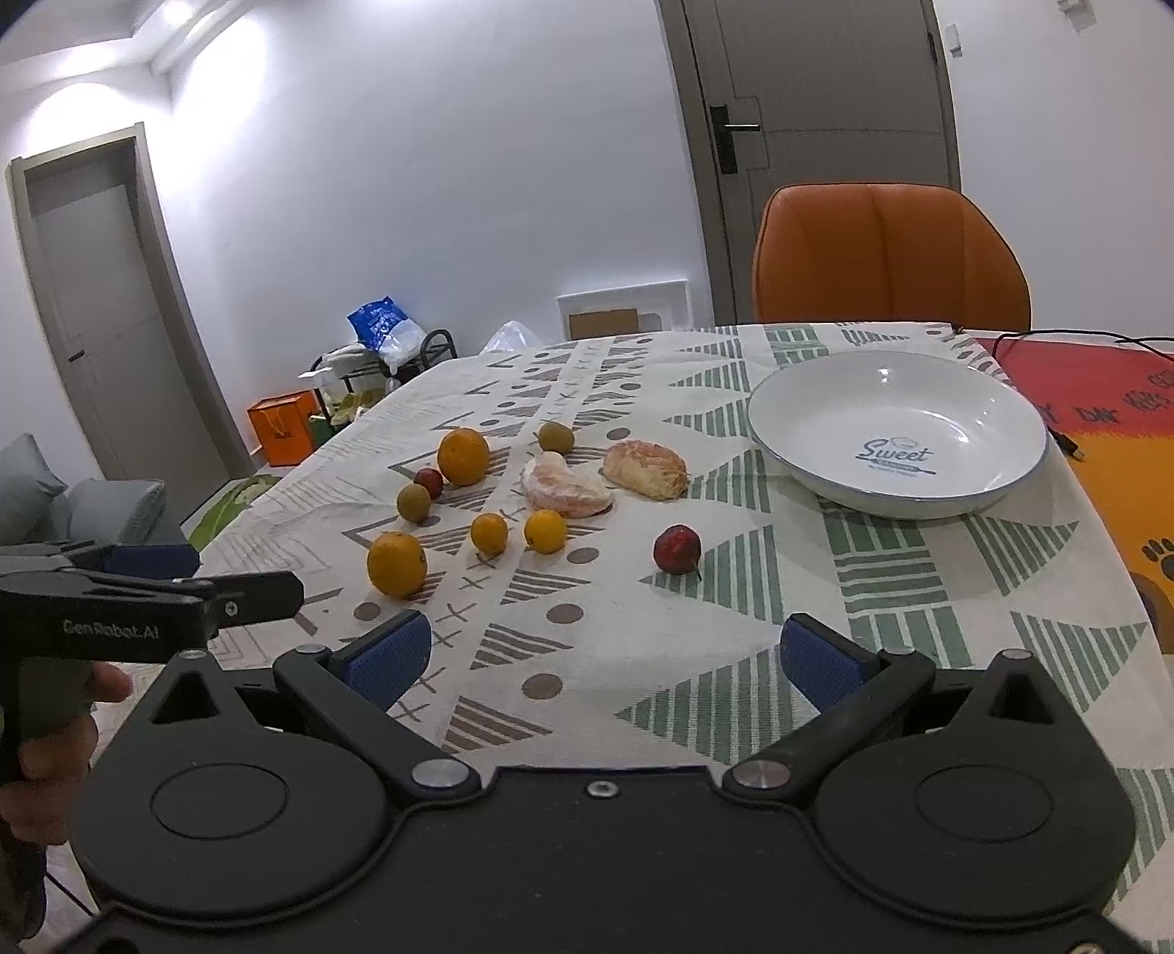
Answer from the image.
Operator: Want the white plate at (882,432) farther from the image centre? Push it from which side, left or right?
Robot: left
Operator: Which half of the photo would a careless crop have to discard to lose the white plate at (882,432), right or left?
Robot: right
